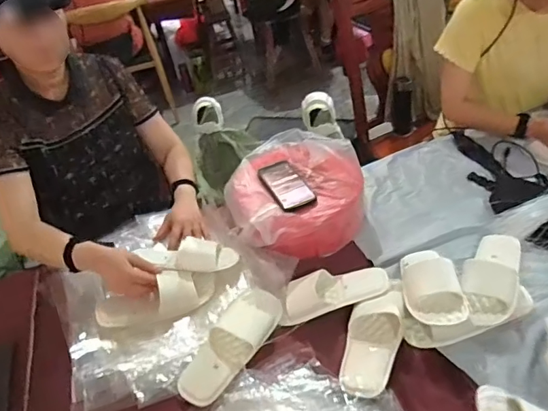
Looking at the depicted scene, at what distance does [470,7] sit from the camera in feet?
3.48

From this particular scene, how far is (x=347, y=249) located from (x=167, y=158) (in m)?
0.55

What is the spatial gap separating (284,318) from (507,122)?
2.539ft

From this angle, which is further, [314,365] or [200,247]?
[200,247]

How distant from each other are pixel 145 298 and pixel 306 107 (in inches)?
28.74

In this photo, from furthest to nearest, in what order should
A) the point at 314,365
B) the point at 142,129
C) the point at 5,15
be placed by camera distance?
the point at 142,129
the point at 5,15
the point at 314,365

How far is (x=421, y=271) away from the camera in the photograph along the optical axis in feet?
2.74

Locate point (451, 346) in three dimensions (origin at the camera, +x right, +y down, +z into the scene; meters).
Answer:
(0.319, 0.253, 0.847)

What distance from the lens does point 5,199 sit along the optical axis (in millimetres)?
1033

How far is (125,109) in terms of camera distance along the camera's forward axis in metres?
1.20

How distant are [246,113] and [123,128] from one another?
4.672 ft

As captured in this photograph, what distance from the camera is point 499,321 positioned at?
800 millimetres

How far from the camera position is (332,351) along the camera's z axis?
838 mm

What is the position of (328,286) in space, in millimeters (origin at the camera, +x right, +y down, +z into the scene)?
(105, 154, 910)

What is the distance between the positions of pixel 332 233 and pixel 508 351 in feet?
1.28

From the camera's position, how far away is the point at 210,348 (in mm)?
854

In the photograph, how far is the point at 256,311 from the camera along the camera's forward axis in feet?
2.87

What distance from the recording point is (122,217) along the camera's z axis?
1.19 metres

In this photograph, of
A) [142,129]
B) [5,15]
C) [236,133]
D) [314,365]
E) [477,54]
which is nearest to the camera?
[314,365]

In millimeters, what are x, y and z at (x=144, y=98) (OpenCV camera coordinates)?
(-331, -275, 1234)

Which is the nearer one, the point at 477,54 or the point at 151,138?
the point at 477,54

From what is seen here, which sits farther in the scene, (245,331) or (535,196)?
(535,196)

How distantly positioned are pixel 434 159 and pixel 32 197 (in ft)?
3.07
